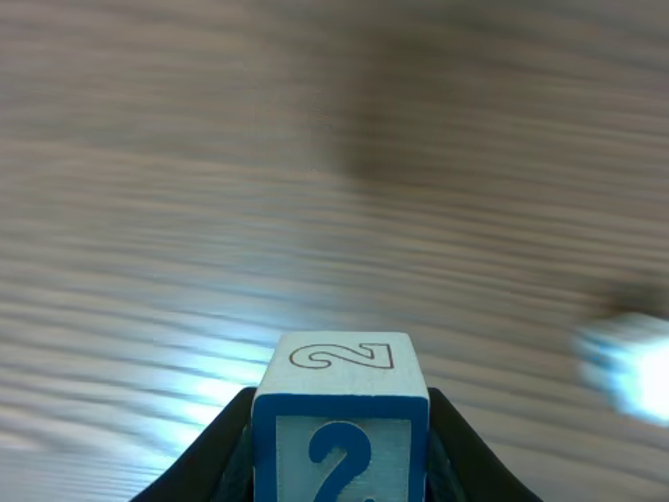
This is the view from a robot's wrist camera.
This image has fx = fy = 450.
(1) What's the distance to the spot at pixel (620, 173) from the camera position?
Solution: Around 19.4 centimetres
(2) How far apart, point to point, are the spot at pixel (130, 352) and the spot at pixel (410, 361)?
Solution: Around 16.0 centimetres
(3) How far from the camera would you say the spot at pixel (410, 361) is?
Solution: Around 8.8 centimetres
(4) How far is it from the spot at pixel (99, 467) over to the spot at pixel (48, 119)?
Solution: Around 16.0 centimetres
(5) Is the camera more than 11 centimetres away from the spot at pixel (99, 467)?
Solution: Yep
